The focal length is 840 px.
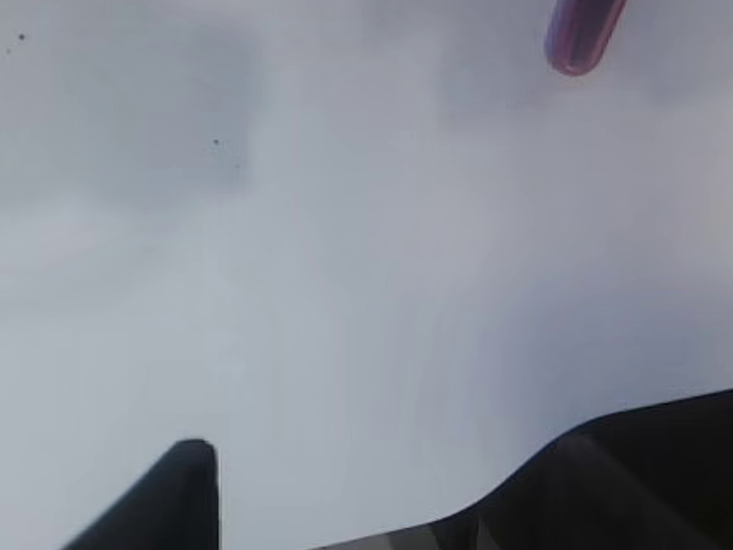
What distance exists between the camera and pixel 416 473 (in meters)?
0.260

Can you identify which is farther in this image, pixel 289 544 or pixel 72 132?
pixel 289 544

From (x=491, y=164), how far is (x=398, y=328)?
54 mm

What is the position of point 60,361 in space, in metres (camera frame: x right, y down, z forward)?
(-0.084, 0.024, 0.231)

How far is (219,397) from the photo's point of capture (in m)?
0.242

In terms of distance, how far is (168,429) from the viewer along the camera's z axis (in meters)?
0.242

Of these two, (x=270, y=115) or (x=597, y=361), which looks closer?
(x=270, y=115)

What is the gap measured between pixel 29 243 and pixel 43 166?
21 millimetres

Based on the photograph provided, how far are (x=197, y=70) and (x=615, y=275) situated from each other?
0.135 meters

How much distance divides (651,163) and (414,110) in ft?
0.241

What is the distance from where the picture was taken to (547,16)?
22.9 centimetres

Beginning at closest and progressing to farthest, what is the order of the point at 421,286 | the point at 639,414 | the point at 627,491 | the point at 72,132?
1. the point at 627,491
2. the point at 72,132
3. the point at 421,286
4. the point at 639,414

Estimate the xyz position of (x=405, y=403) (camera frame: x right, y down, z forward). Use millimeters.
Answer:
(12, 39, 253)

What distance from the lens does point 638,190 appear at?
248mm

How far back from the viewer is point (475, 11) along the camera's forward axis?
0.740 ft

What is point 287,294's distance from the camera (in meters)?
0.238

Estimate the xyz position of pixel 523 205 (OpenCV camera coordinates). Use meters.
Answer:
(0.045, -0.020, 0.243)

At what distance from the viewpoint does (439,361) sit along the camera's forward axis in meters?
0.252

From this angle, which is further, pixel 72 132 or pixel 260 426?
pixel 260 426

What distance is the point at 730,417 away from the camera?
0.529m

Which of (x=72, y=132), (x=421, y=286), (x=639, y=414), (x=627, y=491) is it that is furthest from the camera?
(x=639, y=414)

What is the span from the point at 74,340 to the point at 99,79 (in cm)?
7.1
